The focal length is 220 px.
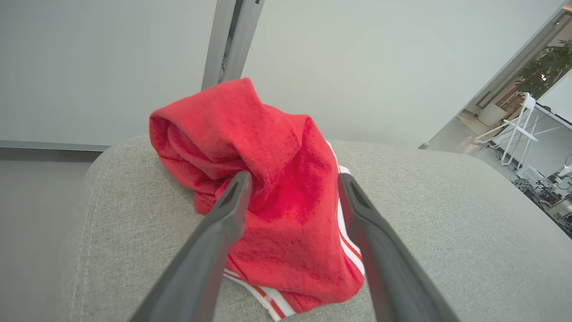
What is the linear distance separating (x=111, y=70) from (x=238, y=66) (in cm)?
25.1

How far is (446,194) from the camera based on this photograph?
383mm

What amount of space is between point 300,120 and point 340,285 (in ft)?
0.40

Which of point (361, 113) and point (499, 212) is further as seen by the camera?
point (361, 113)

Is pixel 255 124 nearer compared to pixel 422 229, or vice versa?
pixel 255 124

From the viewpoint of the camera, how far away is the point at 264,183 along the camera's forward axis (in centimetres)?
13.3

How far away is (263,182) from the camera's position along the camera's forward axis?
13.3 cm

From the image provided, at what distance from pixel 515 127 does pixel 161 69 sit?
385.2 cm

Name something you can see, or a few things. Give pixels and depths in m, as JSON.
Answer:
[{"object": "seat", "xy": [447, 214], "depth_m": 0.329}]

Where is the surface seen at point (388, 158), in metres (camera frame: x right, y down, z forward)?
(0.197, -0.003, 0.414)

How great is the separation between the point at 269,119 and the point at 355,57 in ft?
1.77

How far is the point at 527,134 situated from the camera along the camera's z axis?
250.0 centimetres

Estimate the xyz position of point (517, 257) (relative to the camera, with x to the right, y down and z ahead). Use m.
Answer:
(0.369, 0.154, 0.326)

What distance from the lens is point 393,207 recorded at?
288 millimetres

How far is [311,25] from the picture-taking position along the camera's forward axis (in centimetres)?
48.0

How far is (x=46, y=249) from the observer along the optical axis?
0.39 m

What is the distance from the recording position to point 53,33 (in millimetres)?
340

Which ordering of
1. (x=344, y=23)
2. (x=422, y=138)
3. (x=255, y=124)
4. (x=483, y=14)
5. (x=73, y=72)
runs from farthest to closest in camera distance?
(x=422, y=138) > (x=483, y=14) > (x=344, y=23) > (x=73, y=72) > (x=255, y=124)
